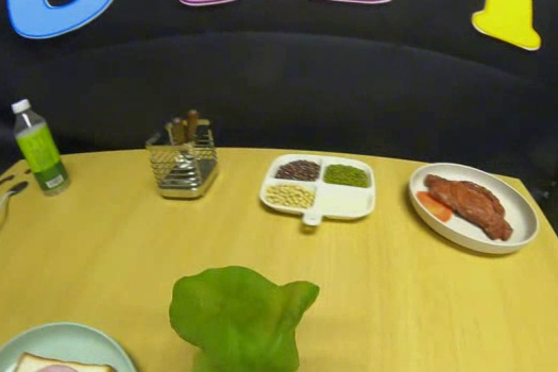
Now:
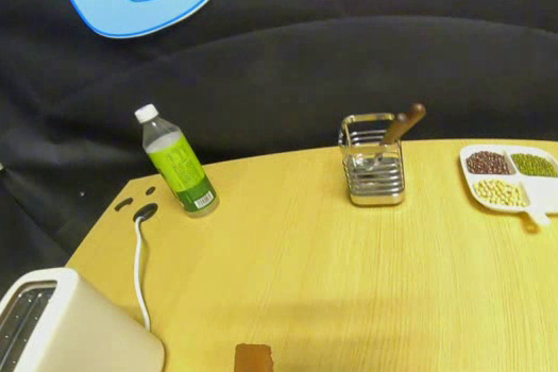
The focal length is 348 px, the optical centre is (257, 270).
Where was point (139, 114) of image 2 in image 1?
[15, 106]
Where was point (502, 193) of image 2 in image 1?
[289, 196]
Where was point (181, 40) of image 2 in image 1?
[77, 44]
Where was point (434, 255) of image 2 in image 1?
[199, 242]
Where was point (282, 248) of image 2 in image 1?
[91, 226]
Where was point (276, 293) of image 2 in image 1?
[70, 261]
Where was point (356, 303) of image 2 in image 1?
[119, 273]
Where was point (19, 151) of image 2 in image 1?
out of view
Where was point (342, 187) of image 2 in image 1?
[162, 182]
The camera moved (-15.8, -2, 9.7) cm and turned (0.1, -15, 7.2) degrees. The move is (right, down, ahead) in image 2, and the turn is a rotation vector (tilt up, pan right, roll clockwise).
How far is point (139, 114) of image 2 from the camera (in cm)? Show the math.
Match in image 1: (15, 106)
Lens distortion: too large to triangulate
Estimated depth ~ 42.9 cm
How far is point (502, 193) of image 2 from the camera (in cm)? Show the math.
Match in image 1: (289, 196)
Lens distortion: too large to triangulate
Estimated depth ~ 35.7 cm
